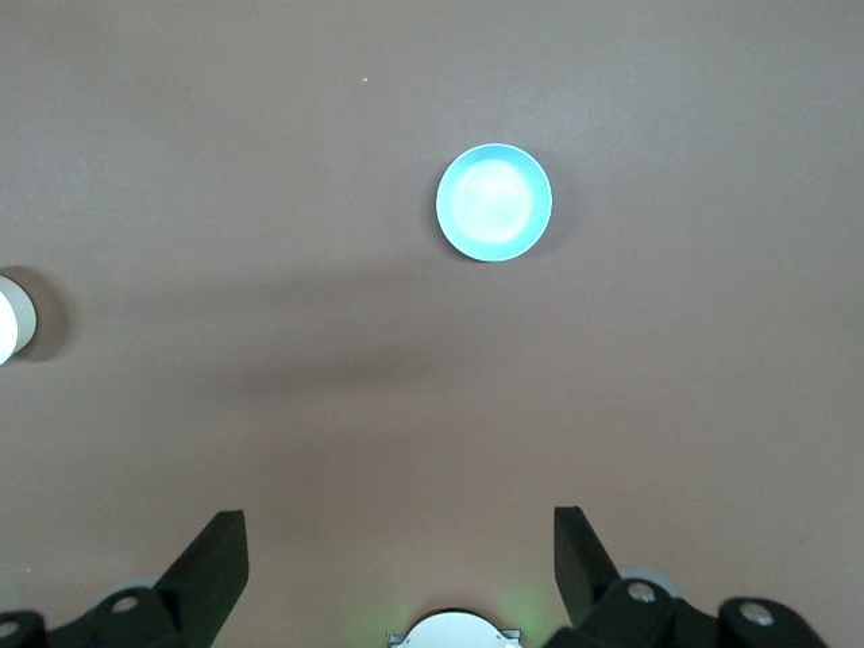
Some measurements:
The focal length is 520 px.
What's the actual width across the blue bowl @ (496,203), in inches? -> ~5.0 inches
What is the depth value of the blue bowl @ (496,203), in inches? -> ~22.7 inches
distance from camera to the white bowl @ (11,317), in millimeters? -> ~584 millimeters
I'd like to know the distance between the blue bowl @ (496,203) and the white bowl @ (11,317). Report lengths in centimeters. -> ~56.0 centimeters
